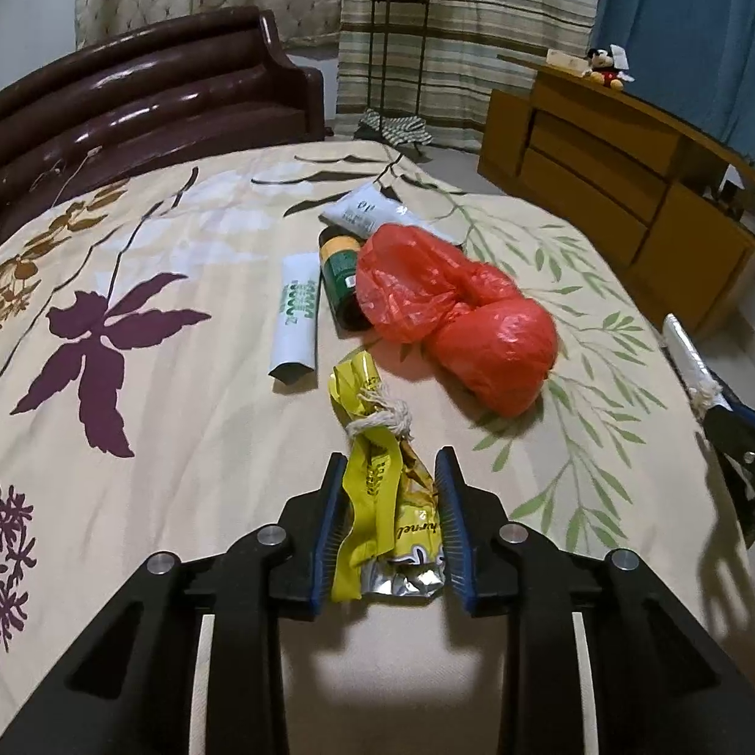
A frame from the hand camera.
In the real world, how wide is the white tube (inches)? About 0.7 inches, judging by the image.
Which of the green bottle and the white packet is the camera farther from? The farther one is the white packet.
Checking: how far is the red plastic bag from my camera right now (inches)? Estimated at 5.7 inches.
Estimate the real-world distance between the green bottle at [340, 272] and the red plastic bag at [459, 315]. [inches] About 2.4 inches.
